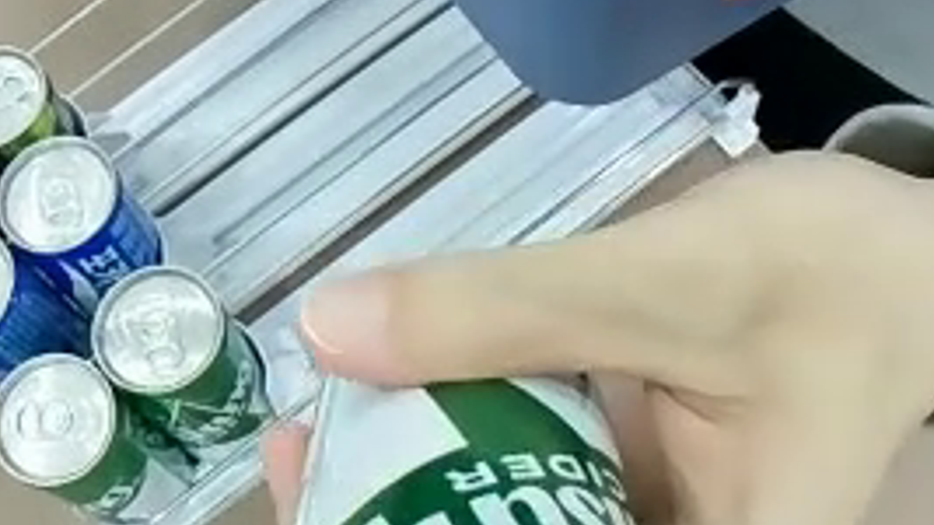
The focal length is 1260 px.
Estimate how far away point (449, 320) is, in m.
0.202
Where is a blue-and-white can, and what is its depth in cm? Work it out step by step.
Position in the image: (71, 211)
Edges: (28, 254), (121, 185)
Span in the image = √((121 − 28)² + (254 − 185)²) = 116 px
True span ≈ 4.6 cm
Depth = focal length × true span ÷ span in the image = 1260 × 4.6 ÷ 116 = 50.0 cm
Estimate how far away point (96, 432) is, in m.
0.473
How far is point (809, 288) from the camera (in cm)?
20.8
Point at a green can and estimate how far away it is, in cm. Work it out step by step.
Position in the image: (61, 432)
Edges: (44, 486), (123, 407)
Span in the image = √((123 − 44)² + (486 − 407)²) = 112 px
True span ≈ 4.3 cm
Depth = focal length × true span ÷ span in the image = 1260 × 4.3 ÷ 112 = 48.4 cm
